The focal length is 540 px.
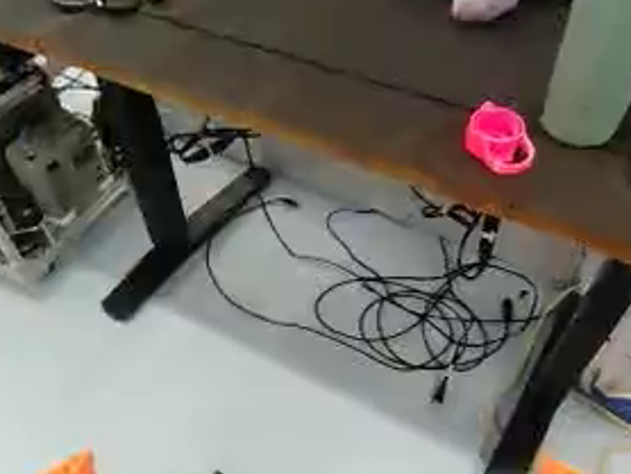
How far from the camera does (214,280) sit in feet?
4.317

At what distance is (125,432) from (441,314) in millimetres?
725

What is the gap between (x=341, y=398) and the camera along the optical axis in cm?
106.5

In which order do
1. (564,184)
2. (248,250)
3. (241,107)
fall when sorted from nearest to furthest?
1. (564,184)
2. (241,107)
3. (248,250)

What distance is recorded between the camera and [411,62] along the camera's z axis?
66.6 centimetres

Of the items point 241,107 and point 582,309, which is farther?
point 582,309

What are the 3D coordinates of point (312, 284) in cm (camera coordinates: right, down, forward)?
(-0.7, 12.0, 130.2)

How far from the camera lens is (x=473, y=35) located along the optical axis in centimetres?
71.1

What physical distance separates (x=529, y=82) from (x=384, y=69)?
158 mm

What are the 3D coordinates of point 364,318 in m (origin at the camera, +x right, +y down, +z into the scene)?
(0.112, 0.190, 1.220)

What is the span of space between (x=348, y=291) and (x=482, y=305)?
1.021 feet

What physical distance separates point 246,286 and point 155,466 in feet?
1.573

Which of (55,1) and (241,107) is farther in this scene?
(55,1)

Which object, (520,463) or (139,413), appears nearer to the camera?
(520,463)

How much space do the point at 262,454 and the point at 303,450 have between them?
0.079 metres

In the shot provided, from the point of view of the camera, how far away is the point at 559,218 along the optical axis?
47.9 centimetres

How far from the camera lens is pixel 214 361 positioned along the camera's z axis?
3.718ft

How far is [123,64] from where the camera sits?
0.673m

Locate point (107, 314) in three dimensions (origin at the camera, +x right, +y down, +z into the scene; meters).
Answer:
(-0.476, 0.181, 1.235)

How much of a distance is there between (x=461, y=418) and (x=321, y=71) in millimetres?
714

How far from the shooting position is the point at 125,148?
1106 mm

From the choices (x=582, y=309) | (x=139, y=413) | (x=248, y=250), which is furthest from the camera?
(x=248, y=250)

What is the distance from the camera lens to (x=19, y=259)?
1167 millimetres
